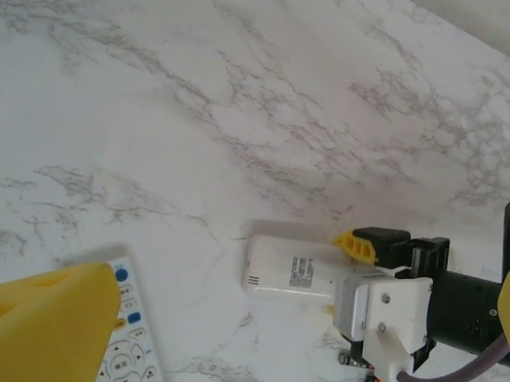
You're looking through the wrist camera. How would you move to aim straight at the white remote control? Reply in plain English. Roughly 5.0 inches left and 7.2 inches down.
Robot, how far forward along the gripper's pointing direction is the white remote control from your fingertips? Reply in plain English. It's 3.5 inches.
